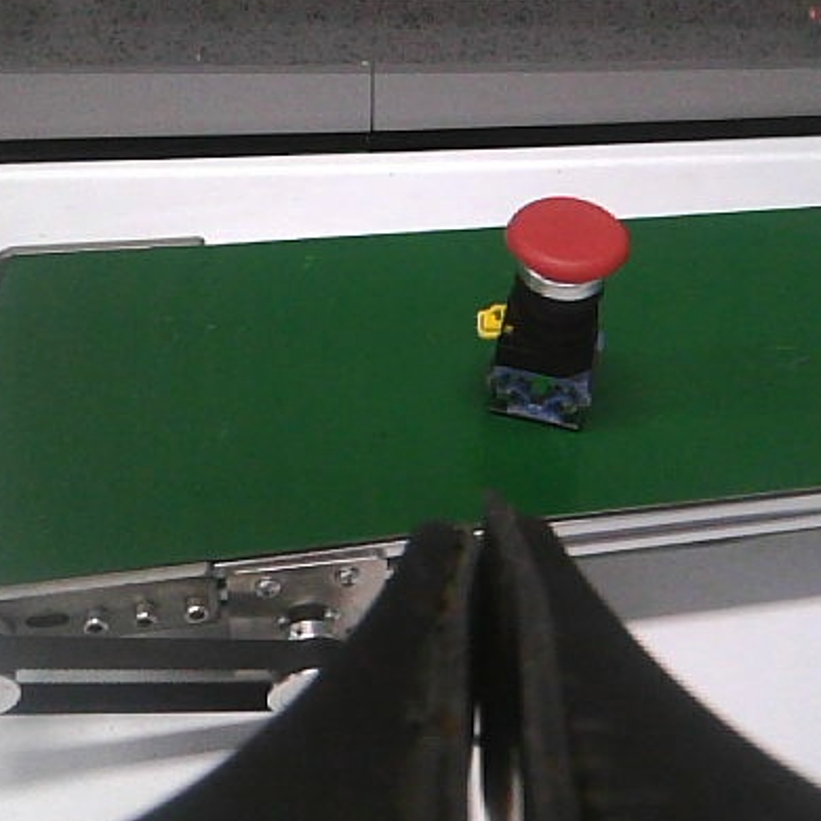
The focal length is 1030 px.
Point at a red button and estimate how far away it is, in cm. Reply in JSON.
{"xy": [565, 238], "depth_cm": 31.7}
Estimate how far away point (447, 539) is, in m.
0.108
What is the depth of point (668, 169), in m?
0.592
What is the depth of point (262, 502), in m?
0.325
